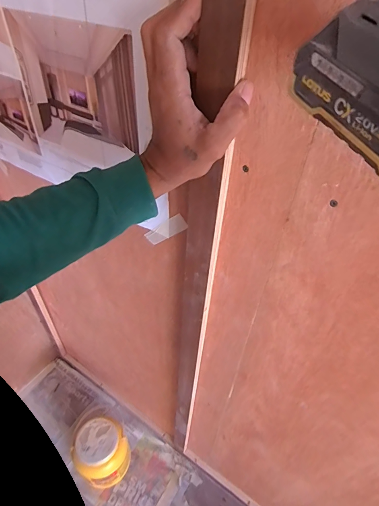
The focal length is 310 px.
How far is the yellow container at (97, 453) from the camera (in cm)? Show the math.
Edge pixels: (101, 416), (101, 489)
Actual size ~ 21.8 cm
Size in pixels = 489 - 416 = 73 px
Distance from the camera = focal length * actual size / size in pixels = 310 * 21.8 / 73 = 92.6 cm
